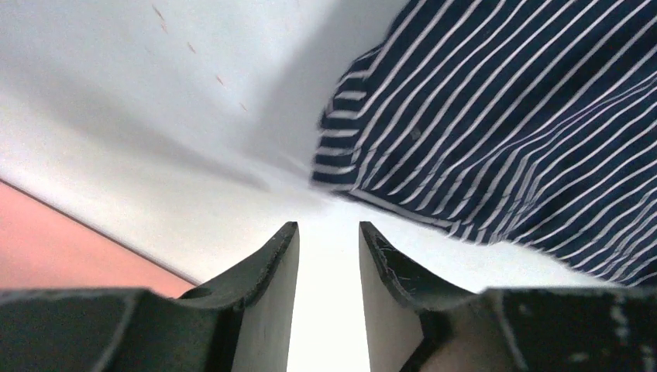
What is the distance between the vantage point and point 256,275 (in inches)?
3.39

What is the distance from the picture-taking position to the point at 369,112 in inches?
5.16

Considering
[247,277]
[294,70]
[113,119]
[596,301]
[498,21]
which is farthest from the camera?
[113,119]

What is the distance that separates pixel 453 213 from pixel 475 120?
0.151 feet

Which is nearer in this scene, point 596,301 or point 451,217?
point 596,301

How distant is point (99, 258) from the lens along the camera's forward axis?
0.193 meters

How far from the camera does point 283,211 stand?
0.173 meters

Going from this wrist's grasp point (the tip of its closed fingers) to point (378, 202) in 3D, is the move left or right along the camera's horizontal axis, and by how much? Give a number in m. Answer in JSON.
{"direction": "right", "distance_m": 0.024}

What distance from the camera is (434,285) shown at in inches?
3.06

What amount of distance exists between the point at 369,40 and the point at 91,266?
19.4cm

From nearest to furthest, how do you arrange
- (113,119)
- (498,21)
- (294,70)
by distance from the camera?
(498,21) < (294,70) < (113,119)

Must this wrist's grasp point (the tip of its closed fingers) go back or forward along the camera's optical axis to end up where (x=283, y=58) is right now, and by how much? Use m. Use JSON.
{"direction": "back", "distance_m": 0.019}

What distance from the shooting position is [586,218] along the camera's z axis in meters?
0.146

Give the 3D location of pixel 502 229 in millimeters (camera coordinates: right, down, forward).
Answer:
(81, 20, 157)

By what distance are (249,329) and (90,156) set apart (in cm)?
16.0

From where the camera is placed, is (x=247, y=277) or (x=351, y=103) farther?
(x=351, y=103)

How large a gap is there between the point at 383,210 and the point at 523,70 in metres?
0.082

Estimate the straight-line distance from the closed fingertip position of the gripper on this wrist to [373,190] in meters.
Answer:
0.027

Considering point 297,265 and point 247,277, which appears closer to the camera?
point 247,277

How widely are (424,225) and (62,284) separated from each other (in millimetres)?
195

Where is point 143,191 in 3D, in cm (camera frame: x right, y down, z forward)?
(-10.1, 0.2, 17.9)

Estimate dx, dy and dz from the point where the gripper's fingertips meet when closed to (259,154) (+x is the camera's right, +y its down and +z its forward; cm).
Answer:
(-3.2, -3.4, 0.7)

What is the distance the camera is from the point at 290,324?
0.394ft

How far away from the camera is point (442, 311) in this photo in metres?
0.044

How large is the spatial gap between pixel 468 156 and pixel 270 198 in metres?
0.096

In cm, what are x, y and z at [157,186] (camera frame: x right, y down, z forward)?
(-9.2, 0.0, 17.6)

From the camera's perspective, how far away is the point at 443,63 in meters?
0.121
